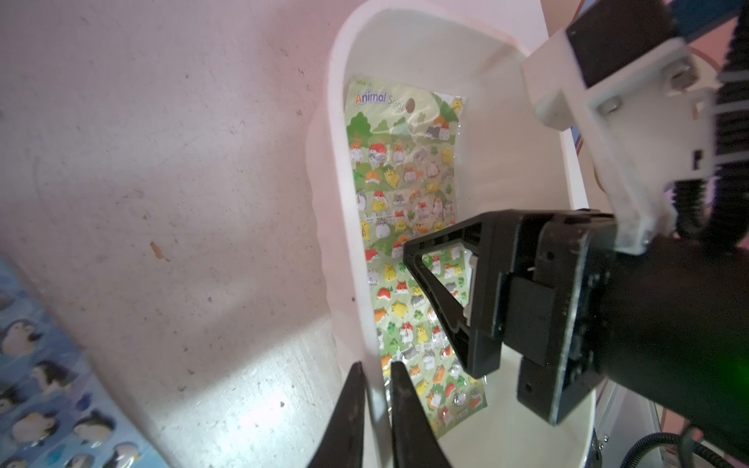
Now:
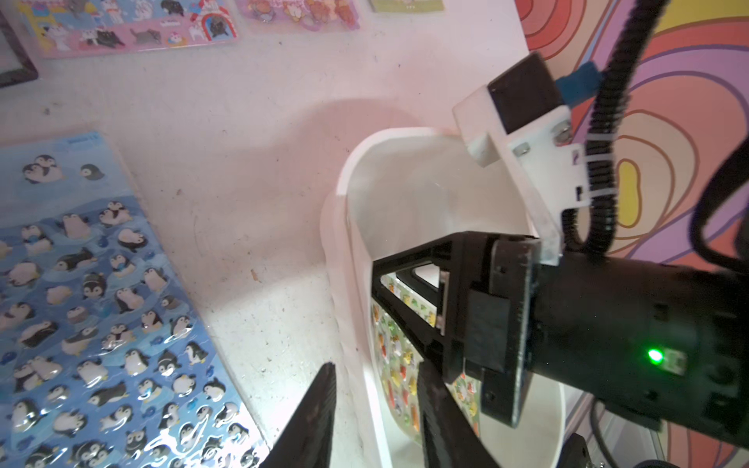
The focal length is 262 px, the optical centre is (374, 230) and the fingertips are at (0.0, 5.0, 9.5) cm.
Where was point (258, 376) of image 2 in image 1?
[174, 397]
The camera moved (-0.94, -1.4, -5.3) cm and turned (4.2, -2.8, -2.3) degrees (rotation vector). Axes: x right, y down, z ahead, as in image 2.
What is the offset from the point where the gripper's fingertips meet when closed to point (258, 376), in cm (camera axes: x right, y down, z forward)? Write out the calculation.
Match in image 1: (174, 397)
Lens distortion: small
Corrected for the turn = (174, 397) rotated by (-4.2, 2.8, 2.3) degrees = (178, 410)
Parallax in x = 178 - 258 = -80 px
Pixels from centre = 178 - 374 = -196 px
Depth = (focal length * move right - pixels from centre * move ahead) / parallax = (262 * (-0.94) - (-196) * (-5.3)) / (-80) = (-246.28 - 1038.8) / (-80) = -1285.08 / (-80) = 16.1 cm
Right of the camera ≈ -7.2 cm
Down from the camera ≈ 8.4 cm
Offset = (right, down, depth) - fingertips = (-7.2, 8.4, 16.1) - (0.0, 5.0, 9.5) = (-7.2, 3.4, 6.6) cm
Between the fingers? no
